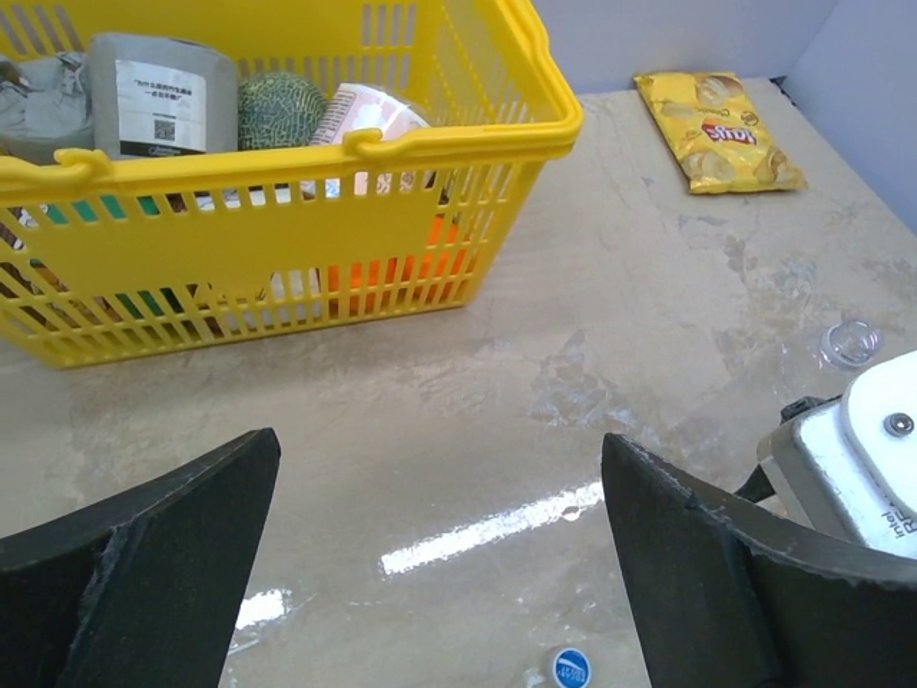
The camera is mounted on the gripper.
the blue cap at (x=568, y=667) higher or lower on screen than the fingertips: lower
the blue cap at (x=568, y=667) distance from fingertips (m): 0.34
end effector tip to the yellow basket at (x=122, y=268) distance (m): 0.33
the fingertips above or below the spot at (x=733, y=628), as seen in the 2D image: above
